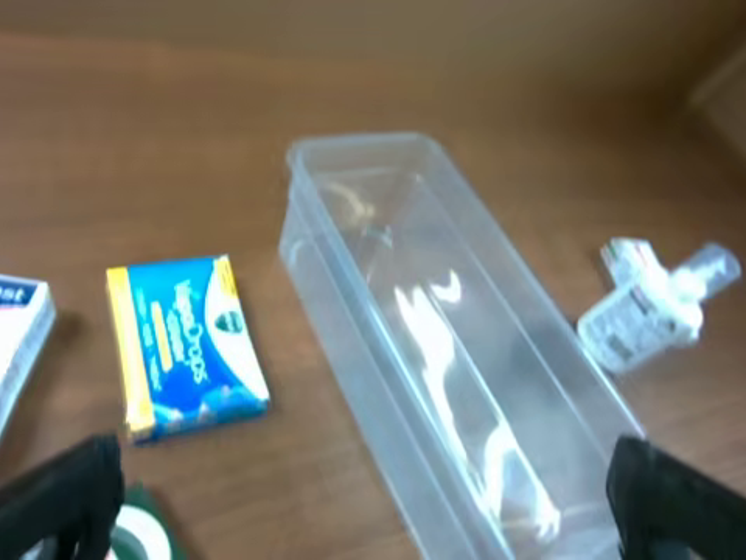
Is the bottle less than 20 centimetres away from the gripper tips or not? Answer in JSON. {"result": false}
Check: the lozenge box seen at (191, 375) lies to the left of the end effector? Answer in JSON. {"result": true}
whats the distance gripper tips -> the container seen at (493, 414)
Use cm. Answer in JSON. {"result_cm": 32.2}
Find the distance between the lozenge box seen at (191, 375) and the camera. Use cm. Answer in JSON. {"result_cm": 30.6}
